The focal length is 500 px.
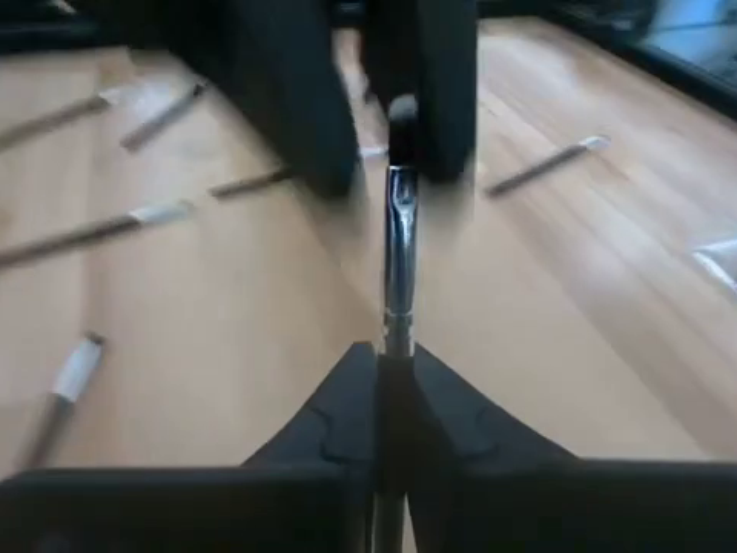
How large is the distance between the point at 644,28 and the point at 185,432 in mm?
644

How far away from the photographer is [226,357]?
0.768 ft

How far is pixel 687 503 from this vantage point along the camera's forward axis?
0.037 m

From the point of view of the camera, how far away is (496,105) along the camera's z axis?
1.464 feet

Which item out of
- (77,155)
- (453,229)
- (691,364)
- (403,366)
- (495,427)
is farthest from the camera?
(77,155)

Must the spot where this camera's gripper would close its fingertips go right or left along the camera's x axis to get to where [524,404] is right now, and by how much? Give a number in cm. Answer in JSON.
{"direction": "right", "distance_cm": 6.6}

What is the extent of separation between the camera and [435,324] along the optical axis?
259mm

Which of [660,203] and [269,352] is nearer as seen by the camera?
[269,352]

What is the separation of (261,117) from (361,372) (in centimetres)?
4.6

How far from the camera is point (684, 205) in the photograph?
35.3cm

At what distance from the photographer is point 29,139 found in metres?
0.359

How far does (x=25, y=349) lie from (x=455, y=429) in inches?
9.34

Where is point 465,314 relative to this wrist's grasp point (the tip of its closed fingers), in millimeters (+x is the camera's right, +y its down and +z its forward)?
(47, 0, 156)

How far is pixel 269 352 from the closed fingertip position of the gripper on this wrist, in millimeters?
139

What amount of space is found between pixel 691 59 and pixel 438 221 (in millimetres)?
375

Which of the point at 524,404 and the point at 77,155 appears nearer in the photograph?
the point at 524,404

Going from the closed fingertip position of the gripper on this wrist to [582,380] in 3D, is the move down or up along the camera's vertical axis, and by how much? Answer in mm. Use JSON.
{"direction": "down", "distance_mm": 29}

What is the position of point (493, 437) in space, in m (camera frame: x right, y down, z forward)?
(0.016, 0.021, 0.067)

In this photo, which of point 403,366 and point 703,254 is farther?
point 703,254

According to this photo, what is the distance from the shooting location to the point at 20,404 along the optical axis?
0.207 metres

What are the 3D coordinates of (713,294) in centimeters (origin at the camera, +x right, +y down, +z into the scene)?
(19.3, 1.0, 29.1)

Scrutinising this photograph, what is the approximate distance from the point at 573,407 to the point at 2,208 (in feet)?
1.137

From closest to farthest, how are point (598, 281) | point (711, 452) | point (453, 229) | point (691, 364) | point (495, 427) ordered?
point (495, 427) → point (711, 452) → point (691, 364) → point (598, 281) → point (453, 229)

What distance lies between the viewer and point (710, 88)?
0.469 metres

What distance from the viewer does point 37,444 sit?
19.5cm

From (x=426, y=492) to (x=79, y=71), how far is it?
511 mm

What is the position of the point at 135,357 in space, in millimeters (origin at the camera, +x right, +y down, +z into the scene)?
(-111, 38, 230)
